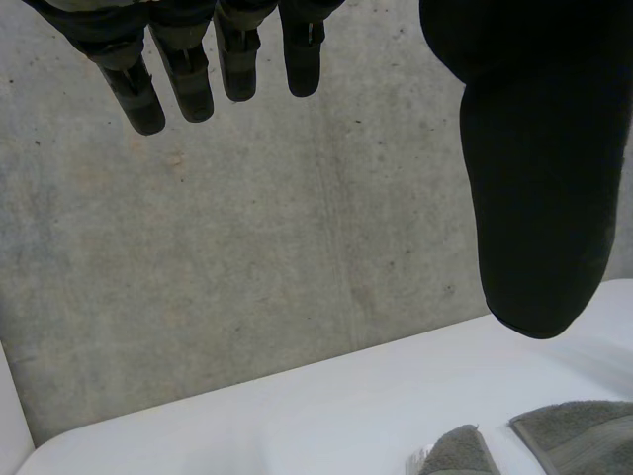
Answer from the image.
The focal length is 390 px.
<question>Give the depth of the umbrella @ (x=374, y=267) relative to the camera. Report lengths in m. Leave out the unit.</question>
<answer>Not in this picture.</answer>
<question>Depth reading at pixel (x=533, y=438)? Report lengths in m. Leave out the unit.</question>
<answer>0.43</answer>
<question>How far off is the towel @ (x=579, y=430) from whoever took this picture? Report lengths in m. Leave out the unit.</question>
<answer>0.40</answer>
